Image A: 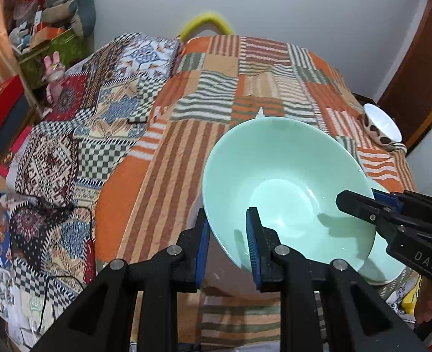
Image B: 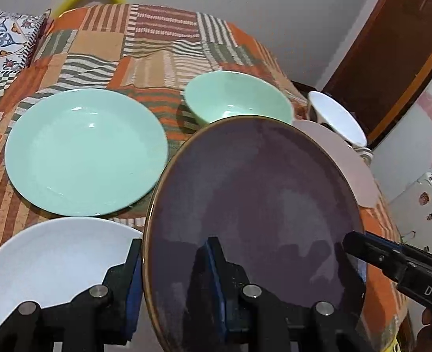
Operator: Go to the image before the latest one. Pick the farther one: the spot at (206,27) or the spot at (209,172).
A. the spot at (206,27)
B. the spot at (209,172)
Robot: A.
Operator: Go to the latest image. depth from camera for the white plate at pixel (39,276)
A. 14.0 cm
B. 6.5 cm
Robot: A.
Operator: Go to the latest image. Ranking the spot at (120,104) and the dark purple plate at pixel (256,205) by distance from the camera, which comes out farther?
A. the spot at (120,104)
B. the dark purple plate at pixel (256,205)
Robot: A.
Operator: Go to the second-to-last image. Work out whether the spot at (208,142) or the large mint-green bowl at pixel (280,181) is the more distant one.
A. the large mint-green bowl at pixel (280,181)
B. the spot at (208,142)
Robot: B.
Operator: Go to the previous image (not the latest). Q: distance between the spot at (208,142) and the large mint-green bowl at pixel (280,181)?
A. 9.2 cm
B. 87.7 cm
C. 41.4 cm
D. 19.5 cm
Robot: D.
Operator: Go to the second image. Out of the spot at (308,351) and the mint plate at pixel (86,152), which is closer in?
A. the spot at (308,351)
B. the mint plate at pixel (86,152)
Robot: A.
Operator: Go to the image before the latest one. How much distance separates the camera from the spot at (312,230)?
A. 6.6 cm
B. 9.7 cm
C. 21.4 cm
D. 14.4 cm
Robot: D.
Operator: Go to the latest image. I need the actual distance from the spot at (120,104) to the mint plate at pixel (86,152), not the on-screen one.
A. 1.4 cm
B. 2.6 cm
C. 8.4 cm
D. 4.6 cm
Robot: C.
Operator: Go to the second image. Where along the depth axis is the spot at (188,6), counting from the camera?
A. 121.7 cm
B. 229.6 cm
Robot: A.
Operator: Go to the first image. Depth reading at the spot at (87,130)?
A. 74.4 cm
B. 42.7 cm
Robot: B.
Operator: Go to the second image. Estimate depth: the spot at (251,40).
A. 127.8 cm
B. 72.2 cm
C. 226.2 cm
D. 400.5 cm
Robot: B.
